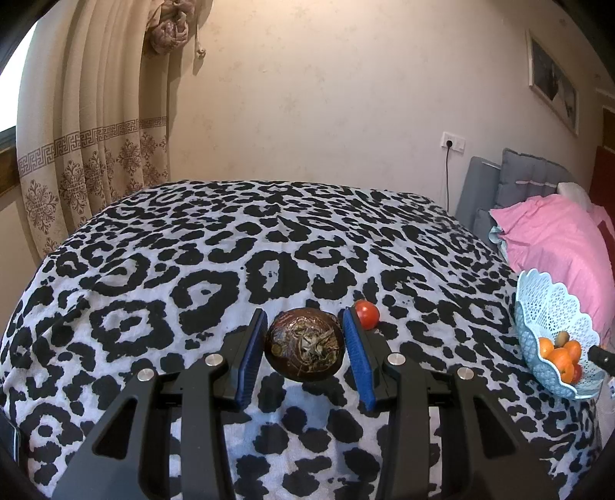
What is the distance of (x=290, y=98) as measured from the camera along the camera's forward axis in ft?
3.051

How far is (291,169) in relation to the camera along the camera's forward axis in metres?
1.117

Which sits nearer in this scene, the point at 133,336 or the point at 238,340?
the point at 238,340

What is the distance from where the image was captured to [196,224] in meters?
0.314

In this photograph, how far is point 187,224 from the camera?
31.1 centimetres

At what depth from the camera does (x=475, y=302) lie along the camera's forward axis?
24.3 cm

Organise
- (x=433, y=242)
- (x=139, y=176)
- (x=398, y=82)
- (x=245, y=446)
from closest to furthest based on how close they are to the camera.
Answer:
1. (x=245, y=446)
2. (x=433, y=242)
3. (x=139, y=176)
4. (x=398, y=82)

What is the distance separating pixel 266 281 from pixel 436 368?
0.186 m

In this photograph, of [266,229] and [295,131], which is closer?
[266,229]

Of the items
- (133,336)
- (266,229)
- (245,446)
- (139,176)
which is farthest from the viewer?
(139,176)

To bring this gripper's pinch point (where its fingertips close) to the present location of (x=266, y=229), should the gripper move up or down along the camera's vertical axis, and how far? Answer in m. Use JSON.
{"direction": "up", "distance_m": 0.068}

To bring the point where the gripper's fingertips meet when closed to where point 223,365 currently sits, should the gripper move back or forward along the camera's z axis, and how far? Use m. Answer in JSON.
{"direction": "back", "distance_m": 0.057}

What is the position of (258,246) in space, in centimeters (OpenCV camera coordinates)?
(-5.5, -0.9, 28.0)

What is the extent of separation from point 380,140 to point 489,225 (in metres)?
0.770

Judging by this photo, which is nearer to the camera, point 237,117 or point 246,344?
point 246,344

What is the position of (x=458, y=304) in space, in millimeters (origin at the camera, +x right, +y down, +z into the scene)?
(185, 61, 238)

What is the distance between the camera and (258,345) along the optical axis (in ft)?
0.320

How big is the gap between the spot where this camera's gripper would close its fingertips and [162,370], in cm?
12.3

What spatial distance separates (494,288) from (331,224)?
27.4cm

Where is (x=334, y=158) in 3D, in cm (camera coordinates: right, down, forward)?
(14.5, -46.9, 109.7)

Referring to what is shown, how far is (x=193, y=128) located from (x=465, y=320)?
4.125ft

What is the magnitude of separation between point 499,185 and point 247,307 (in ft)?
5.031

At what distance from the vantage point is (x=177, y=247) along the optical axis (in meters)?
0.261

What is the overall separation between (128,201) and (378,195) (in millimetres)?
512

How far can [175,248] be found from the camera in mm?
259

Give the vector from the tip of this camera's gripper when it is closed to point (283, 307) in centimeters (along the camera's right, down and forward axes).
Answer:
(-1.9, 1.5, 8.5)

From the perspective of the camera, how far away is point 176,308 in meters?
0.194
